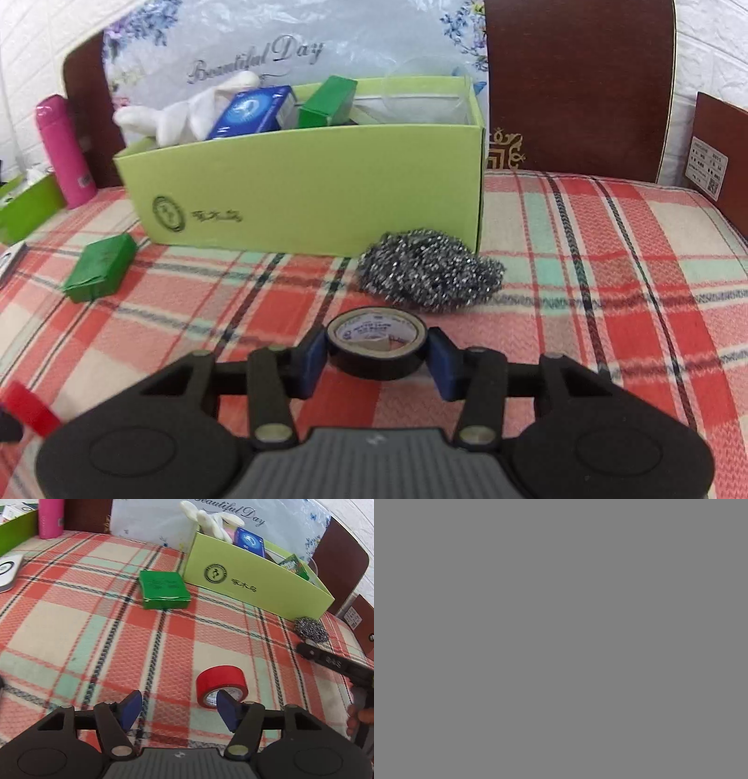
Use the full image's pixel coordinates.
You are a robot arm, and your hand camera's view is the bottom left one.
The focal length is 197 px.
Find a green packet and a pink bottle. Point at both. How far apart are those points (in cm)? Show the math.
Green packet: at (163, 590), depth ~ 24.7 cm
Pink bottle: at (51, 502), depth ~ 26.5 cm
Offset in the image plane ~ 34.8 cm
Depth offset = 26.5 - 24.7 = 1.8 cm
Straight-line distance = sqrt(offset in the image plane**2 + depth offset**2) = sqrt(34.8**2 + 1.8**2) = 34.8 cm
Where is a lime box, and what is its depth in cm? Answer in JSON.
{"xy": [248, 578], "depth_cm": 28.2}
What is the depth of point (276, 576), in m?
0.27
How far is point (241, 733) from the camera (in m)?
0.07
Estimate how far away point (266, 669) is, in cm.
23.4
